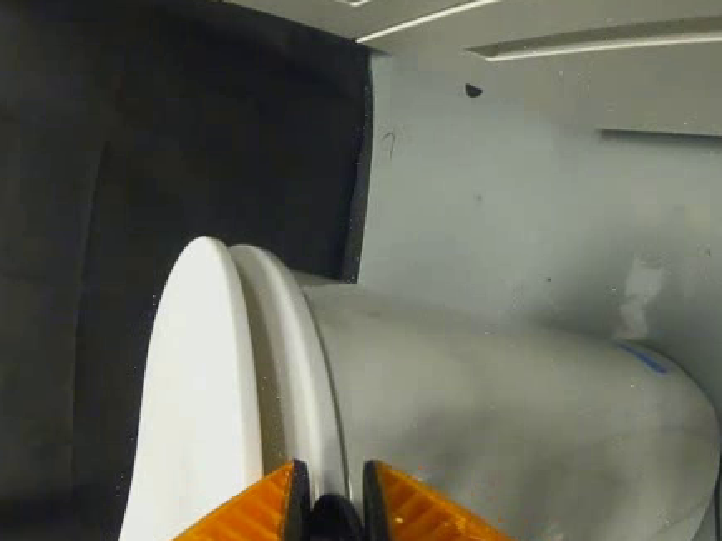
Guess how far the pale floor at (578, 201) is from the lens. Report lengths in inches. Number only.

24.4

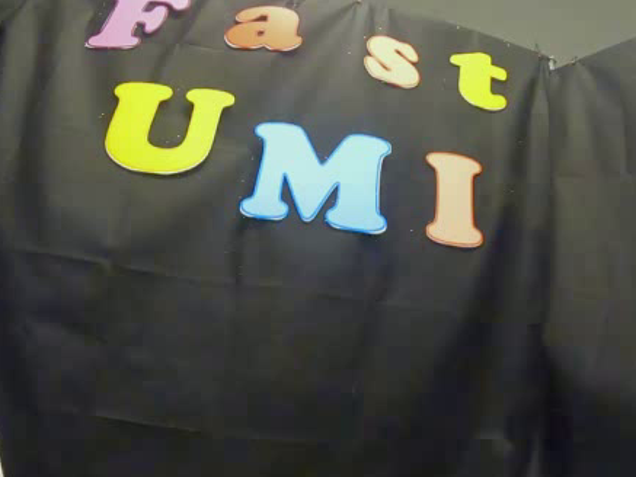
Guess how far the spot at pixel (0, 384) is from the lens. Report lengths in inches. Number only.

35.4

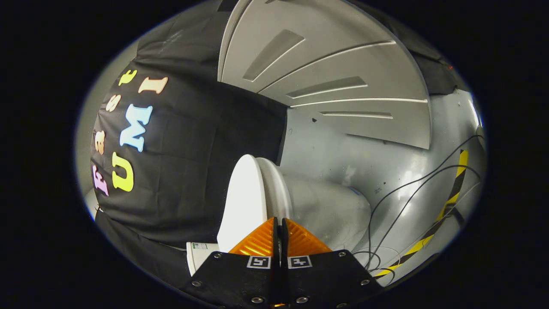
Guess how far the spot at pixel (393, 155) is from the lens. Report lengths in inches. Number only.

15.6

